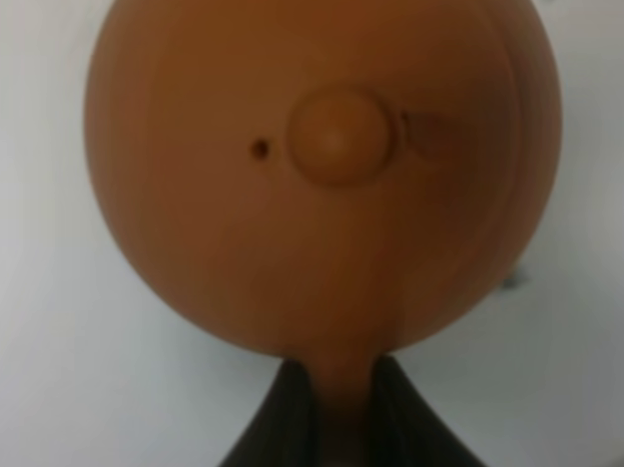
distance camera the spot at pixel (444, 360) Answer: 21.5 cm
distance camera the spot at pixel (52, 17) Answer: 18.0 cm
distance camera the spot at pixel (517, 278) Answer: 21.7 cm
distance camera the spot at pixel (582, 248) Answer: 22.0 cm
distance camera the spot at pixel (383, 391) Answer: 10.0 cm
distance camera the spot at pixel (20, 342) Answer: 18.6 cm
